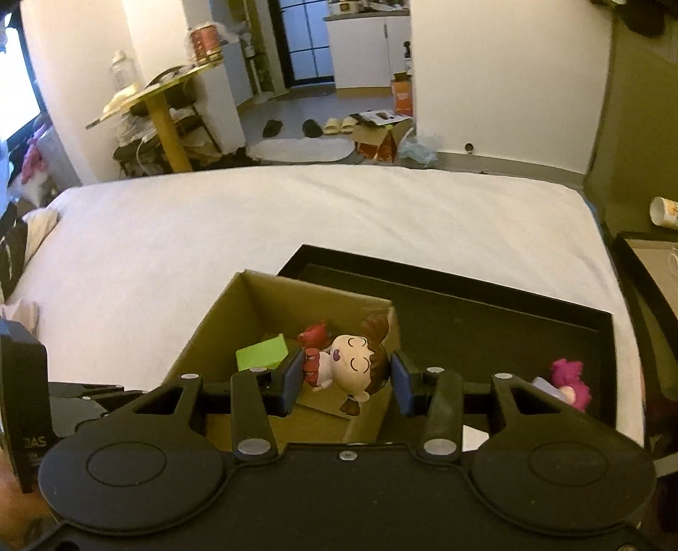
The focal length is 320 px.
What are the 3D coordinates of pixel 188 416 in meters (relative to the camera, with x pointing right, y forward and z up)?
(-0.039, 0.065, -0.033)

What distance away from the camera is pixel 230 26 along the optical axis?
7.152 feet

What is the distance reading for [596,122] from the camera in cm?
100.7

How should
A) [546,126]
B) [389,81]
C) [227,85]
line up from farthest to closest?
[389,81] → [227,85] → [546,126]

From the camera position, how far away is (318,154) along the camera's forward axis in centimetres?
161.7

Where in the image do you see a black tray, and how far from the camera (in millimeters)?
(487, 313), 344 millimeters

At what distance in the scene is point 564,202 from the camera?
17.82 inches

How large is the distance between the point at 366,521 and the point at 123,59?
1.459 metres

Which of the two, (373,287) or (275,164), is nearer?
(373,287)

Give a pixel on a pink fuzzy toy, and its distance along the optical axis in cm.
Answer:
(569, 381), 24.1 cm

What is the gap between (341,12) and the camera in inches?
72.92

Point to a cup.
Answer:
[665, 211]

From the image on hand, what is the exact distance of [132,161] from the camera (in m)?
1.286

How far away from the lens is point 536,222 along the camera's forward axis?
42.9 centimetres

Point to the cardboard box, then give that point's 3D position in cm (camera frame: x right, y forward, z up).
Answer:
[237, 321], at (-11.1, 30.2, -4.1)

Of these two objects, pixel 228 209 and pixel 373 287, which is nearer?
pixel 373 287

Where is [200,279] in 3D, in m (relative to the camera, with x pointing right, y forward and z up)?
(-0.227, 0.447, 0.003)

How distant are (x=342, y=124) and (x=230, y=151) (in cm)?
72.2

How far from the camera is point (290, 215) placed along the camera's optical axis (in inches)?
20.58

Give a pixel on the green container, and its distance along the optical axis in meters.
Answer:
(263, 352), 0.279 meters

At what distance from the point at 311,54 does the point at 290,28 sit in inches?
14.77

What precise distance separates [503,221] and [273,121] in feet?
6.534
